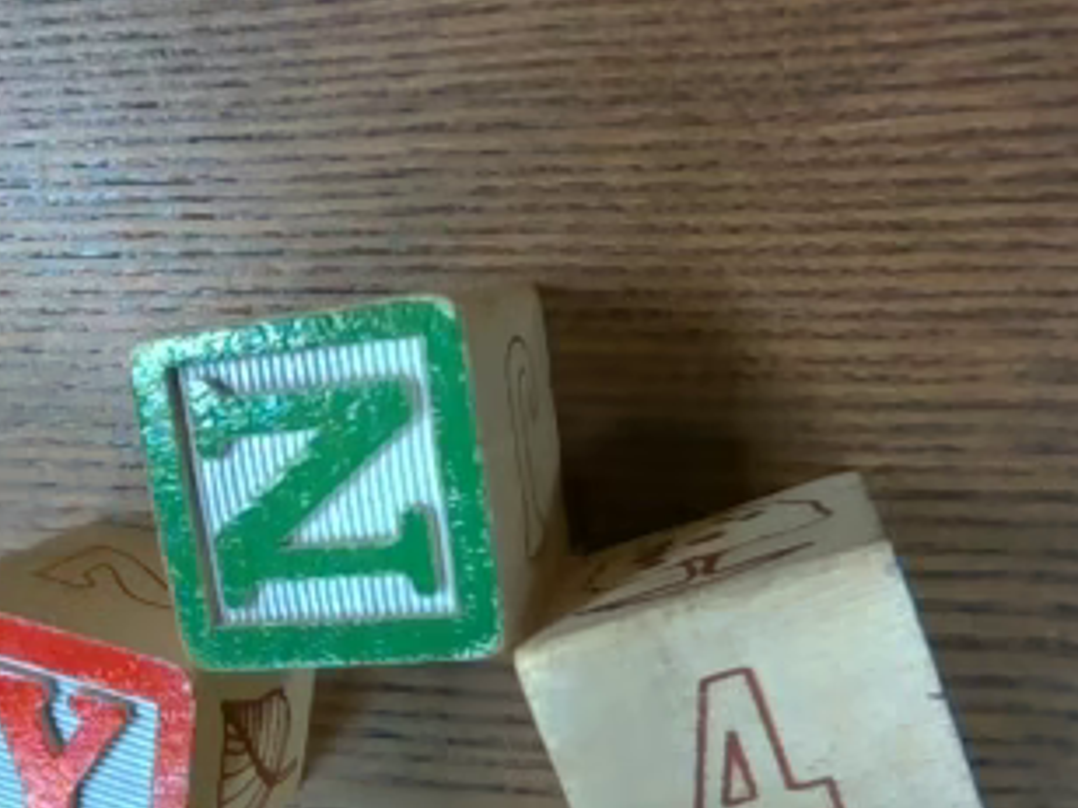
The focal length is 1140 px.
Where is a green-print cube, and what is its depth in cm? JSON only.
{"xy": [351, 424], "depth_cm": 9.1}
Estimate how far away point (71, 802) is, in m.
0.108
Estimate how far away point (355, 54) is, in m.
0.114
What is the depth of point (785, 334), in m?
0.109
